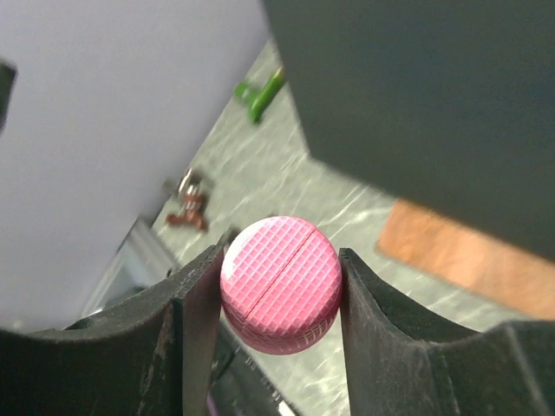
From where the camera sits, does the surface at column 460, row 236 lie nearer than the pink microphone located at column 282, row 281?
No.
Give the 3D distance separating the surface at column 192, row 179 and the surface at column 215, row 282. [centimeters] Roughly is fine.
Roughly 63 centimeters.
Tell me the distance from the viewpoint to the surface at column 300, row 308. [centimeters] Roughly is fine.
Roughly 11 centimeters.
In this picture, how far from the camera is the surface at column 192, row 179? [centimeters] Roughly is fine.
Roughly 73 centimeters.
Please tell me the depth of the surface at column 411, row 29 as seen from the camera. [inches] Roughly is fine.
Roughly 12 inches.
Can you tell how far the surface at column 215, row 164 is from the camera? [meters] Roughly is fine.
Roughly 0.73 meters.
